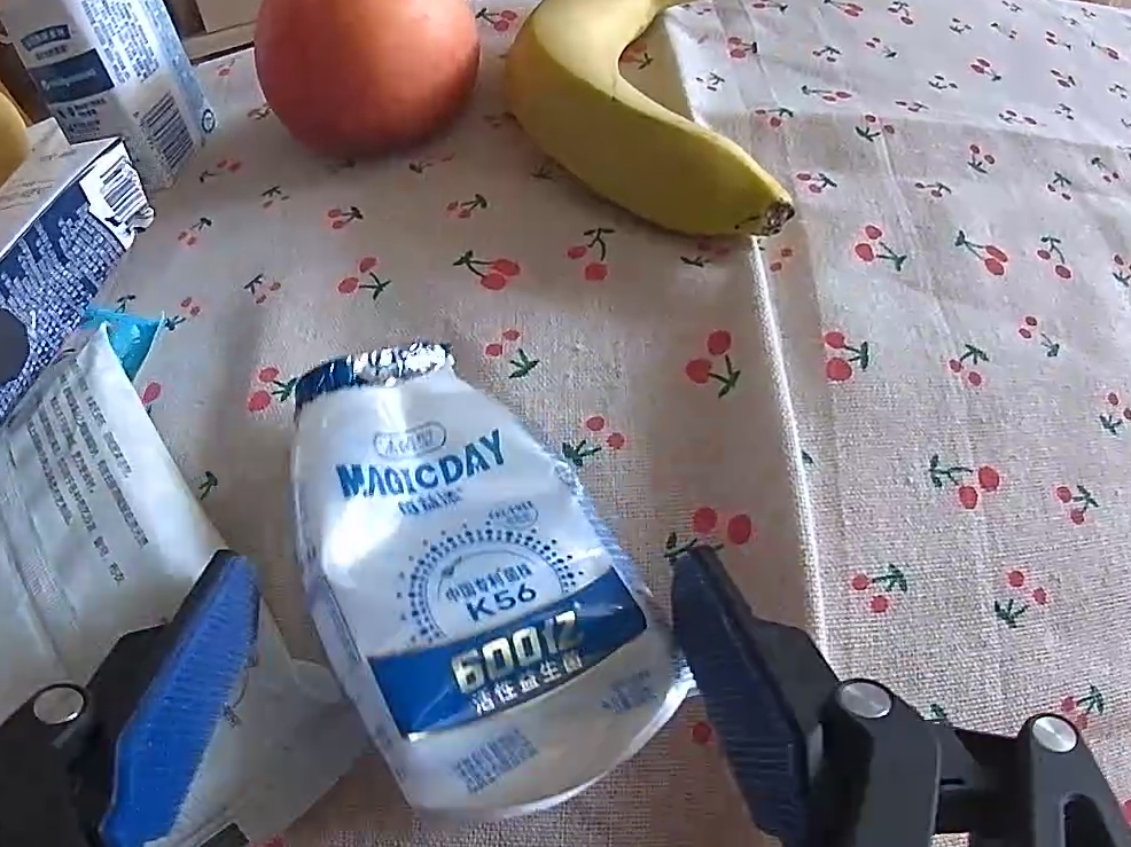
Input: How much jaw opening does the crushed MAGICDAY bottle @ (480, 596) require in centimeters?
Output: Looks like 5.0 centimetres.
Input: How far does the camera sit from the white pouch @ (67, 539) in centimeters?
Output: It's 13.0 centimetres away.
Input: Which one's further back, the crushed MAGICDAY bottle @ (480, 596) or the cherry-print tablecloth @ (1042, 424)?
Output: The cherry-print tablecloth, by depth.
